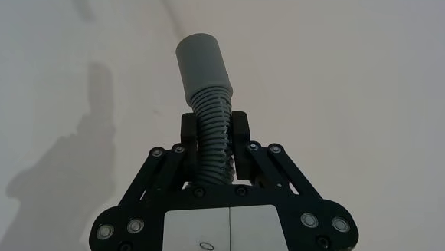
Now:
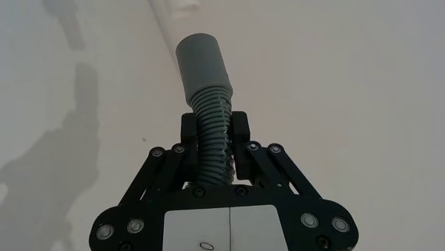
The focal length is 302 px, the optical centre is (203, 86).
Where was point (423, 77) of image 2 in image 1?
[434, 40]
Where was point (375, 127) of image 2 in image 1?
[388, 92]
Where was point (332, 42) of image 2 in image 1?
[342, 9]
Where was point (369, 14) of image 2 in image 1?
out of view
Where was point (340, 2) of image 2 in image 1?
out of view
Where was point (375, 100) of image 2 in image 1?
[387, 65]
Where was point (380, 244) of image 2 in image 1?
[395, 208]
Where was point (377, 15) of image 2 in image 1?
out of view
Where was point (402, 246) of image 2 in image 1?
[417, 209]
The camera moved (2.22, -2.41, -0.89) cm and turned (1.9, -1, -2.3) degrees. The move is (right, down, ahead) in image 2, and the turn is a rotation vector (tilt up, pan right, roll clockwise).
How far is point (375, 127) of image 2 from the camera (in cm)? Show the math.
Match in image 1: (388, 92)
Lens distortion: small
Without the rotation = (388, 92) rotated by (-1.9, 1, 2.3) degrees = (395, 110)
Shift in x = 395 - 375 = 20 px
Pixels from centre = 395 - 203 = 192 px
Depth = (focal length * move right - pixels from centre * move ahead) / shift = (302 * 2.22 - 192 * (-0.89)) / 20 = (670.44 - (-170.88)) / 20 = 841.32 / 20 = 42.1 cm
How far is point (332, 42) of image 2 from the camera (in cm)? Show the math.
Match in image 1: (342, 9)
Lens distortion: small
Without the rotation = (342, 9) rotated by (-1.9, 1, 2.3) degrees = (350, 25)
Shift in x = 350 - 332 = 18 px
Pixels from centre = 350 - 203 = 147 px
Depth = (focal length * move right - pixels from centre * move ahead) / shift = (302 * 2.22 - 147 * (-0.89)) / 18 = (670.44 - (-130.83)) / 18 = 801.27 / 18 = 44.5 cm
